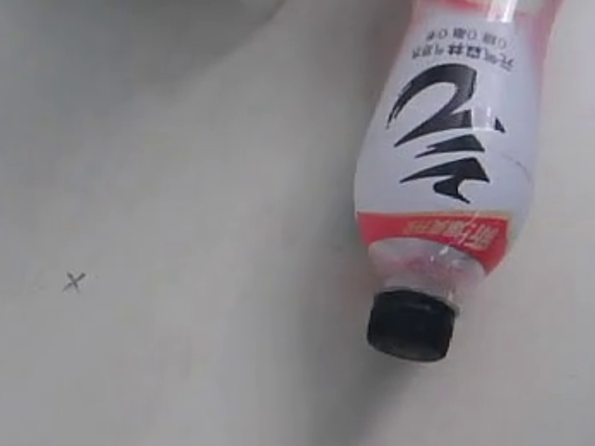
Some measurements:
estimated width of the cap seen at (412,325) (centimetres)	3
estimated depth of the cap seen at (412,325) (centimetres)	29
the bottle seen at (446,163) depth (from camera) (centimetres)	29
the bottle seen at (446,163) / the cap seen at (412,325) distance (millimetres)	56
